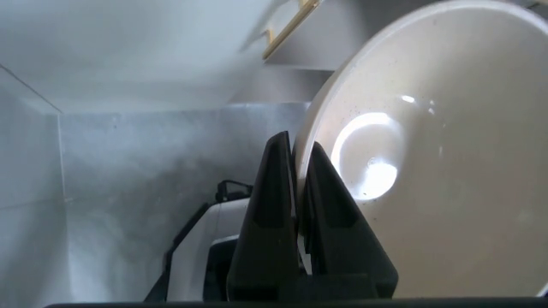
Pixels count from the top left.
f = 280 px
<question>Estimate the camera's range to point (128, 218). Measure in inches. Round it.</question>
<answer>Point (128, 218) sits about 30 inches away.</answer>
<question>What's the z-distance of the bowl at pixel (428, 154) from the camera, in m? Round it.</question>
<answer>Around 0.18 meters.</answer>
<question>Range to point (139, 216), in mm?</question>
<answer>Roughly 780 millimeters.</answer>
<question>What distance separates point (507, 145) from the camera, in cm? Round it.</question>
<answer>15 centimeters, roughly.</answer>
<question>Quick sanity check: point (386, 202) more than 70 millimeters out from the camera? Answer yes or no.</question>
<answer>Yes</answer>
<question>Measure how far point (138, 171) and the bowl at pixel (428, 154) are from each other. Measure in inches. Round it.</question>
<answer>roughly 30 inches</answer>
